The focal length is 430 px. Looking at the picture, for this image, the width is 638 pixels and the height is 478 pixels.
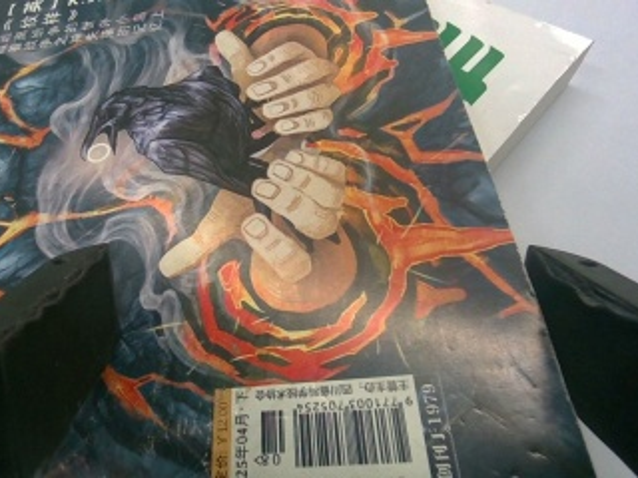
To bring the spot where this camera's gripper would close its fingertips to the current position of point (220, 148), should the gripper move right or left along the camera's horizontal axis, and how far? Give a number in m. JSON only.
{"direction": "left", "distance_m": 0.021}

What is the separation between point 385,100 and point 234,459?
0.273 ft

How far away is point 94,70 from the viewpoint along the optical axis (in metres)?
0.12

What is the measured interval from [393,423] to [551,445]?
2.4 cm

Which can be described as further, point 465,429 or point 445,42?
point 445,42

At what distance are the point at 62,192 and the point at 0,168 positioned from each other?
2.2 centimetres

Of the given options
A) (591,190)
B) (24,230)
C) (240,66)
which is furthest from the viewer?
(591,190)

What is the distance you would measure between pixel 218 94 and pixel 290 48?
0.96 inches

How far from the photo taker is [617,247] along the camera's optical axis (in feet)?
0.42

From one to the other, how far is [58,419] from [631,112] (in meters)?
0.18

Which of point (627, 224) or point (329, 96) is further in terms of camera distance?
point (627, 224)

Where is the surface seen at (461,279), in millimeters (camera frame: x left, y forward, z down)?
(-27, 85, 8)

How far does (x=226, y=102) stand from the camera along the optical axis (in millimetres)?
108

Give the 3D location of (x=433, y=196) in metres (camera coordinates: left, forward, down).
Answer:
(-0.024, 0.093, -0.009)

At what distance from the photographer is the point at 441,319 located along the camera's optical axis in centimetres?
8.2

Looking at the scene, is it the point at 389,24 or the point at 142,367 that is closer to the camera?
the point at 142,367

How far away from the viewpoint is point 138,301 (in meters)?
0.09

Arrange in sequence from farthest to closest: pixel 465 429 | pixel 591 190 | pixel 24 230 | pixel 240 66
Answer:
pixel 591 190, pixel 240 66, pixel 24 230, pixel 465 429

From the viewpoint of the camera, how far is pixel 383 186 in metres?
0.10

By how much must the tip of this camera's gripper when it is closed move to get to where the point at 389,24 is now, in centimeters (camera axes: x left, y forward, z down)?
(-2.1, 0.6, -6.6)

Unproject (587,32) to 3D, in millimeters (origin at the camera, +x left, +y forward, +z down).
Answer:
(-97, 168, -76)

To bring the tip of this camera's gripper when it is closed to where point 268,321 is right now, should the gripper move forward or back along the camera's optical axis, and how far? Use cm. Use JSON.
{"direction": "back", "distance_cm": 3.0}

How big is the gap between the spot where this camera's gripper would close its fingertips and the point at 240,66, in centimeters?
5.8

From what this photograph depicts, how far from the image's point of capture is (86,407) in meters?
0.08

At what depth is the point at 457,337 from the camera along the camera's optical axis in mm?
80

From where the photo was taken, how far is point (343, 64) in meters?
0.11
